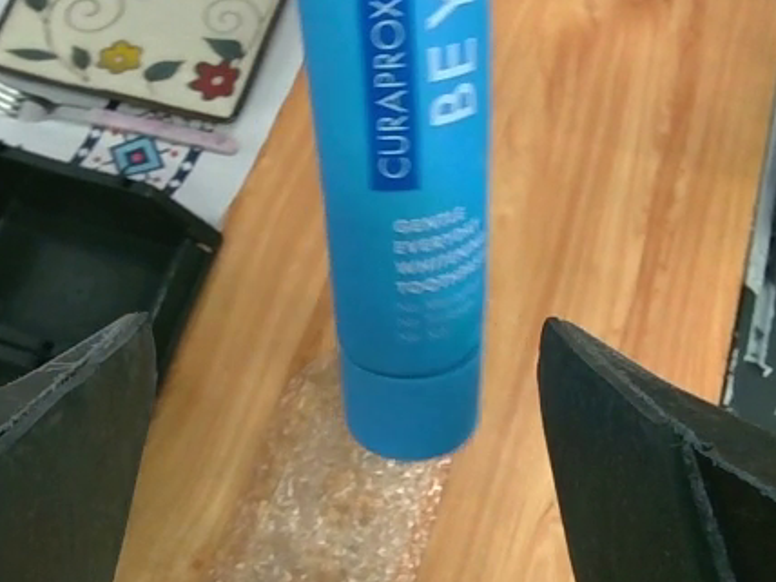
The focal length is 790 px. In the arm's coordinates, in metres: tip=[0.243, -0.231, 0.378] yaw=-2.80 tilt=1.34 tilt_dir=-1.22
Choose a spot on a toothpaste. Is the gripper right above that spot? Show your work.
Toothpaste: at (407, 109)
Spot straight below the gripper: (344, 334)
Offset right in the image ≈ 0.012 m
Offset up in the image ≈ 0.022 m
Image right, in the arm's axes = (cos(yaw), sin(yaw)) = (cos(-2.80), sin(-2.80)) = (-0.942, -0.335)
Image up, in the arm's axes = (-sin(yaw), cos(yaw)) = (0.335, -0.942)
Move = offset right × image right + offset up × image up = 0.012 × (-0.942, -0.335) + 0.022 × (0.335, -0.942) = (-0.004, -0.025) m
New position = tip + move = (0.243, -0.231) + (-0.004, -0.025) = (0.239, -0.256) m
Length of the move = √((-0.004)² + (-0.025)²) = 0.025 m
Lined up (within 0.02 m)? 0.025 ≥ 0.02, so no
